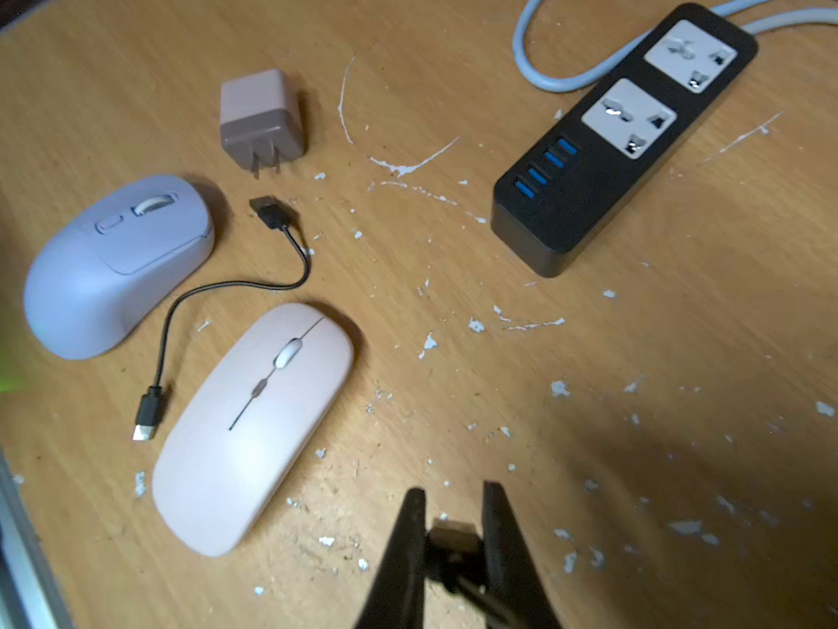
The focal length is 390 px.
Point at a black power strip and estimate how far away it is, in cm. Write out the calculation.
Location: (588, 165)
Edges: (510, 247), (724, 19)
Span in pixels = √((724 − 510)² + (247 − 19)²) = 313 px
Actual span ≈ 16.1 cm
Distance from the camera = focal length × actual span ÷ span in pixels = 390 × 16.1 ÷ 313 = 20.1 cm
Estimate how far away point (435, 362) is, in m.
0.20
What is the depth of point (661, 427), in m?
0.18
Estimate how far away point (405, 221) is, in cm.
22.5
